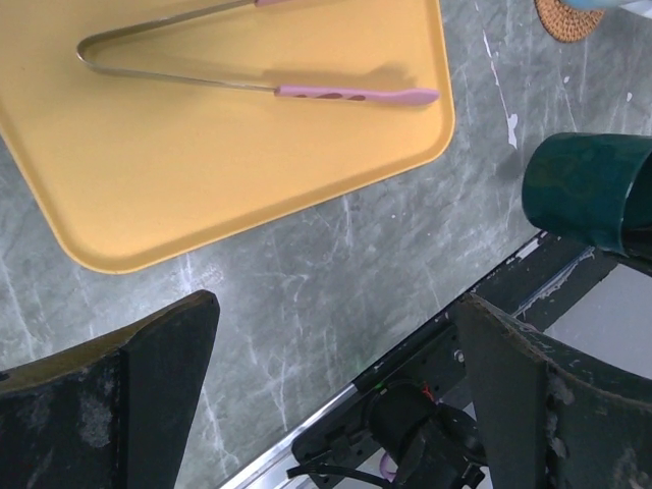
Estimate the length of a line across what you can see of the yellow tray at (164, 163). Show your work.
True size ≈ 31.5 cm
Edge pixels: (3, 136), (450, 136)
Apparent size = 450 − 3 = 447 px
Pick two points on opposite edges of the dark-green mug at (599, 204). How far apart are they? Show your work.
True size ≈ 8.3 cm
Edge pixels: (597, 245), (603, 135)
Apparent size = √((603 − 597)² + (245 − 135)²) = 110 px
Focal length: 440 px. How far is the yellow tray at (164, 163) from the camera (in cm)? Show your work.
Depth = focal length × true size ÷ apparent size = 440 × 31.5 ÷ 447 = 31.0 cm
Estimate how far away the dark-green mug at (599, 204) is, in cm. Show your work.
Depth = focal length × true size ÷ apparent size = 440 × 8.3 ÷ 110 = 33.2 cm
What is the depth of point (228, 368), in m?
0.355
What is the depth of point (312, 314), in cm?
37.7
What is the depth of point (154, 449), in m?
0.103
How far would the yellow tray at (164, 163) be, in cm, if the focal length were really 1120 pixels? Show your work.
Depth = focal length × true size ÷ apparent size = 1120 × 31.5 ÷ 447 = 78.9 cm
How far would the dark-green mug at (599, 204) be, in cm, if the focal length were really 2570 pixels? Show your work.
Depth = focal length × true size ÷ apparent size = 2570 × 8.3 ÷ 110 = 193.9 cm
